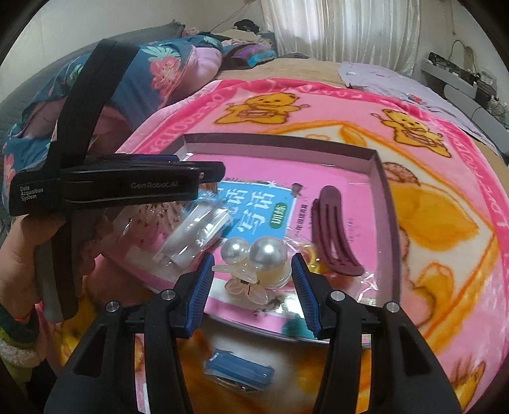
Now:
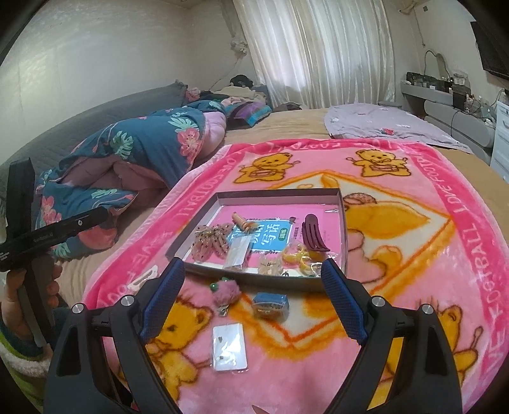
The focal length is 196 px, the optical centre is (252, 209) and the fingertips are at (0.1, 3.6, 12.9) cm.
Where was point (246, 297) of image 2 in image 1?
[201, 339]
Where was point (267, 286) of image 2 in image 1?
[238, 332]
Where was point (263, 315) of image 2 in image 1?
[228, 389]
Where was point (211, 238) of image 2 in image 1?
[155, 210]
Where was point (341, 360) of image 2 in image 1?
out of view
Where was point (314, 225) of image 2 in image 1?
[335, 208]
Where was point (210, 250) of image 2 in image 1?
[154, 232]
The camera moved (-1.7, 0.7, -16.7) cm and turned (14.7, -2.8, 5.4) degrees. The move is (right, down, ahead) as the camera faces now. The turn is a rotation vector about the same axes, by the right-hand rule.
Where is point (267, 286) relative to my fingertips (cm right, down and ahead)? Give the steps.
Match in image 1: (238, 332)
Lens distortion: large, but it has little effect on this depth
Corrected for the turn = (238, 332) rotated by (-14.7, 2.8, -5.4) degrees = (263, 418)
Disparity in y = 418 − 286 = 132 px
Pixels from centre = 418 − 209 = 209 px
Depth = (focal length × move down − pixels from centre × move ahead) ÷ disparity = (196 × 0.7 − 209 × (-16.7)) ÷ 132 = (137.2 − (-3490.3)) ÷ 132 = 3627.5 ÷ 132 = 27.5 cm
Right of the camera ≈ 2.2 cm
Down from the camera ≈ 11.5 cm
From the fingertips = (right, down, depth) − fingertips = (2.2, 11.5, 27.5) − (0.1, 3.6, 12.9) = (2.1, 7.9, 14.6) cm
Between the fingers? no
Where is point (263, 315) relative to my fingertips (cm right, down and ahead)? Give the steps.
Match in image 1: (228, 389)
Lens distortion: too large to triangulate
Depth ≈ 23.4 cm
Right of the camera ≈ 1.5 cm
Down from the camera ≈ 14.3 cm
From the fingertips = (right, down, depth) − fingertips = (1.5, 14.3, 23.4) − (0.1, 3.6, 12.9) = (1.4, 10.7, 10.5) cm
Between the fingers? no
